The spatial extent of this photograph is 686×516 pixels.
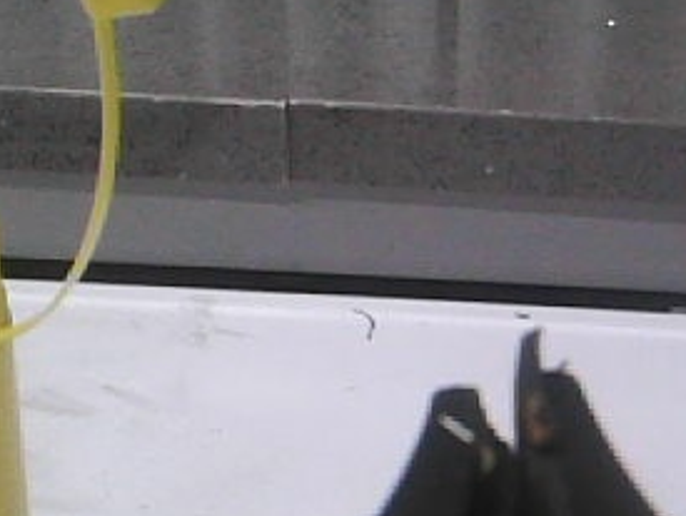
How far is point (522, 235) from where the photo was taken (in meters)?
0.55

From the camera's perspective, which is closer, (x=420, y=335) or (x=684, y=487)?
(x=684, y=487)

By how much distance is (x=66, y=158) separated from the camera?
0.56m

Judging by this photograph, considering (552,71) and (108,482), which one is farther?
(552,71)

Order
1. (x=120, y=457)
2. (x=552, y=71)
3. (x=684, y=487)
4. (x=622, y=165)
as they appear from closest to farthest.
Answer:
(x=684, y=487)
(x=120, y=457)
(x=622, y=165)
(x=552, y=71)

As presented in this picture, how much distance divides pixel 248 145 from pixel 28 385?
0.13 metres

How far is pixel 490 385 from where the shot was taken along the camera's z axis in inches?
19.62

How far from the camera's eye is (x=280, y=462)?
459 mm

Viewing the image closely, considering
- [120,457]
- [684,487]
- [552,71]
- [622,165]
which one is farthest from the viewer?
[552,71]

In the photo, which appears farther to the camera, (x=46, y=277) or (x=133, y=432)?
(x=46, y=277)

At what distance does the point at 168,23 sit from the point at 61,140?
0.387ft

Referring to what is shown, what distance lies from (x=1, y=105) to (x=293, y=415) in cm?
19.3

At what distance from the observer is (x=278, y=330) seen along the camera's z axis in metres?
0.55

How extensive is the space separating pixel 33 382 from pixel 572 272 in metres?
0.23

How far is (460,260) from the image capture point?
56.1 centimetres

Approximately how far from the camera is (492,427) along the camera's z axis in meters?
0.10

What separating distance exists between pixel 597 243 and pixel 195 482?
20.7 centimetres

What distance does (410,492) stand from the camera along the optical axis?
3.70 inches

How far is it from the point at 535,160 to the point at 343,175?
0.277 ft

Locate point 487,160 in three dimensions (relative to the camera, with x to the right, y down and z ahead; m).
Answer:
(0.062, -0.041, 0.519)

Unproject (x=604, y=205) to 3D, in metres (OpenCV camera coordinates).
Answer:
(0.114, -0.022, 0.525)

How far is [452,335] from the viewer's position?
53.5cm

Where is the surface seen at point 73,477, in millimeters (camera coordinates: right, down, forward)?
(-93, 76, 457)
